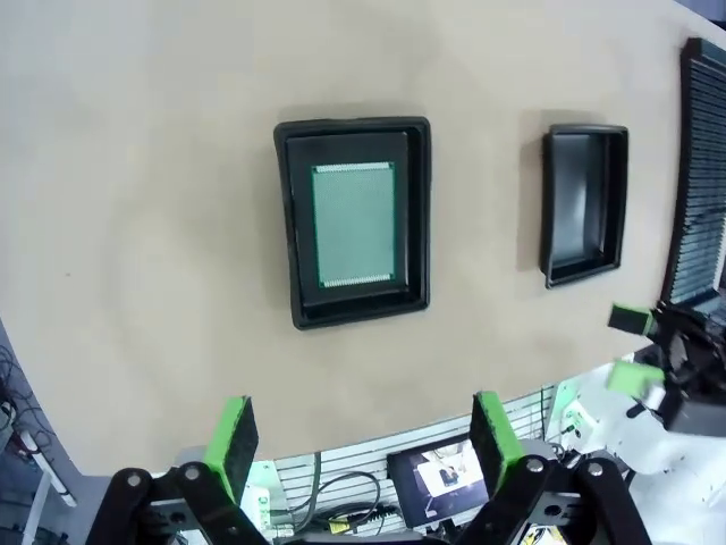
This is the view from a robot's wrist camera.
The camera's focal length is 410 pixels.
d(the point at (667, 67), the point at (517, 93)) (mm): 307
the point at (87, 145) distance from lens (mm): 299
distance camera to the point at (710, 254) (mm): 557
